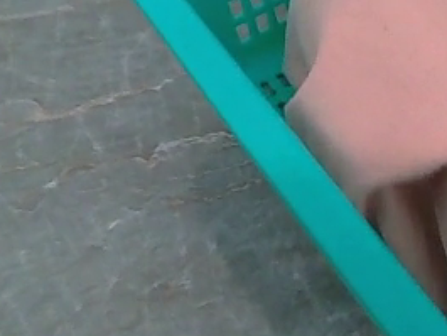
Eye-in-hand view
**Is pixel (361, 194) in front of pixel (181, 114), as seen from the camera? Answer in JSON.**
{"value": true}

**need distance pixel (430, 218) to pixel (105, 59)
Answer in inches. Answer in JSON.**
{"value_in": 8.1}

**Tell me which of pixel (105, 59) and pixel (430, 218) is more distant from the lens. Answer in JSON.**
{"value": "pixel (105, 59)"}

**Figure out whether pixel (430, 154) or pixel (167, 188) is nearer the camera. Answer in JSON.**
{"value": "pixel (430, 154)"}

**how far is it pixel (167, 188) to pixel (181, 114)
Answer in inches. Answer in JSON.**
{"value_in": 1.6}

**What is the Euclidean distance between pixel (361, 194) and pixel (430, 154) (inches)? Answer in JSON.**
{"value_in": 0.9}

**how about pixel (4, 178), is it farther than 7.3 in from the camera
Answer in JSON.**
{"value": true}

